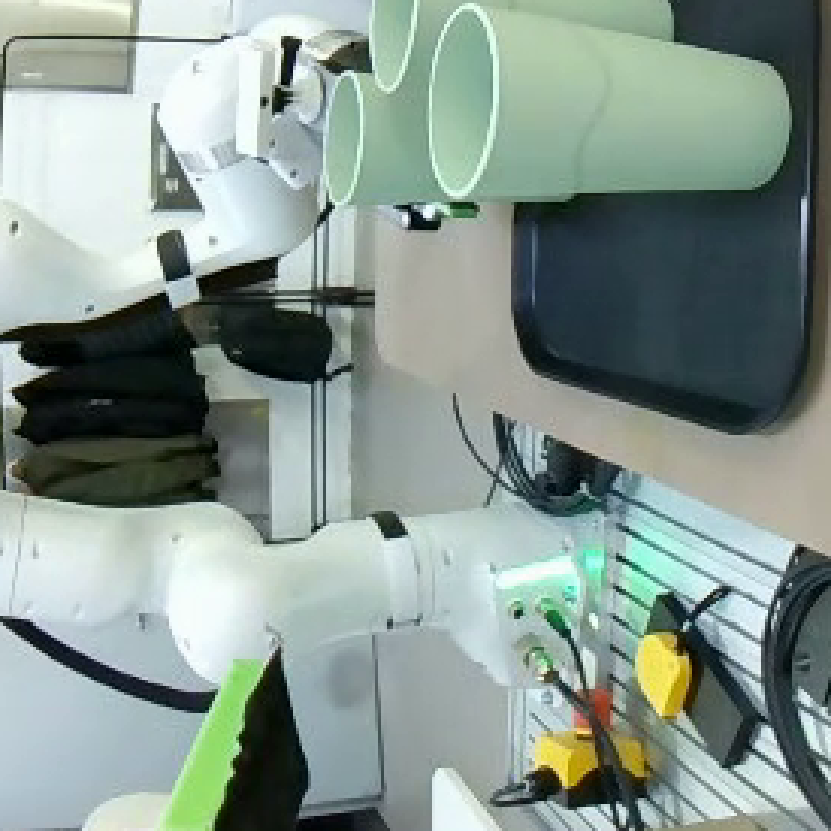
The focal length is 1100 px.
Which side of the pale mint-green plastic cup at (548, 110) do I nudge, left or right, so it ends up farther from the middle of the image?
A) left
B) right

A

Using clock directions with 12 straight ahead, is the pale mint-green plastic cup nearer 3 o'clock or 9 o'clock for someone in front of the camera facing it?
A) 3 o'clock
B) 9 o'clock

B

